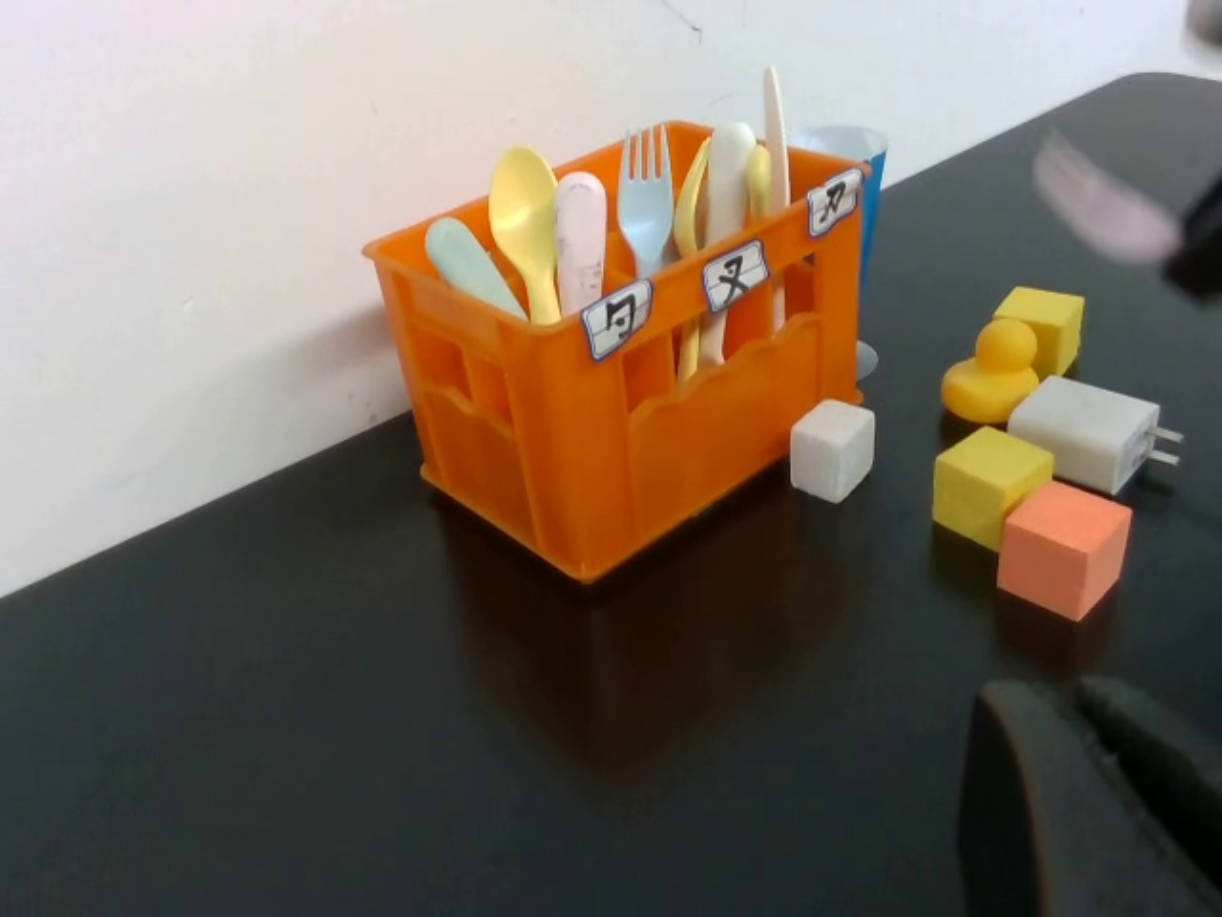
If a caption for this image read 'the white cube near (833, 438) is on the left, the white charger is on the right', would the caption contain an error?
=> No.
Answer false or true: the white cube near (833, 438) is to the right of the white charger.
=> False.
